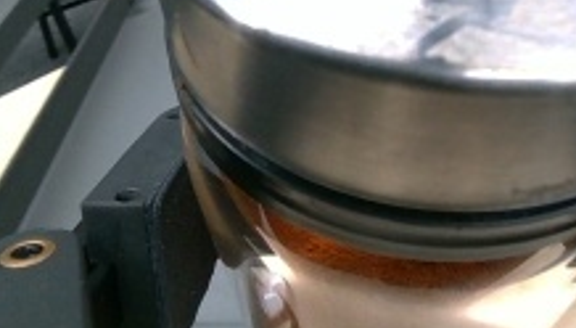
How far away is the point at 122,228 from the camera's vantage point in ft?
0.239

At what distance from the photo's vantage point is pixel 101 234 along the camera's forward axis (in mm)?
74

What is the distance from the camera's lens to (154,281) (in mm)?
74

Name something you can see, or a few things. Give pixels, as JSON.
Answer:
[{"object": "silver metal lid", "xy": [447, 43]}]

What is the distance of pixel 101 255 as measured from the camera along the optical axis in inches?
2.94
